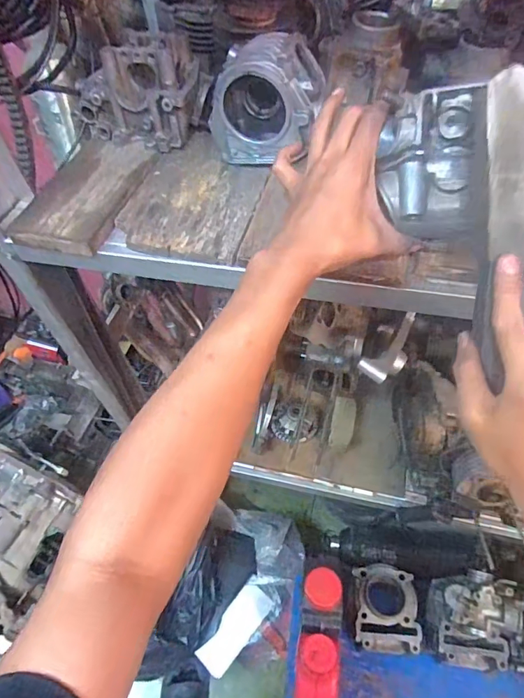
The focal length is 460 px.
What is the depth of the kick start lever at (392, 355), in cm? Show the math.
Opposite edges: (358, 371), (415, 314)
Real size ≈ 14.9 cm
Size in pixels = √((415 − 358)² + (371 − 314)²) = 81 px
Distance = focal length × real size ÷ size in pixels = 460 × 14.9 ÷ 81 = 84.6 cm
